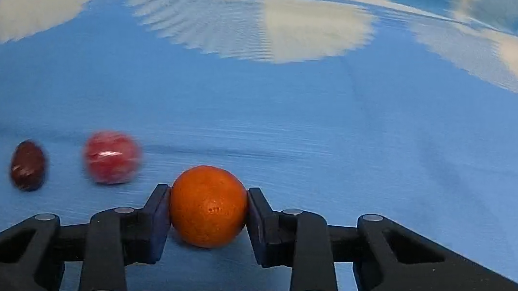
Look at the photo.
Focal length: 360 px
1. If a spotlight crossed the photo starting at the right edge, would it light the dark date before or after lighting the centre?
After
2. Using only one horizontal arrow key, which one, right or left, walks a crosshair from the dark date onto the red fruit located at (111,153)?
Right
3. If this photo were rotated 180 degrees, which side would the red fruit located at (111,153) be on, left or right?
Right
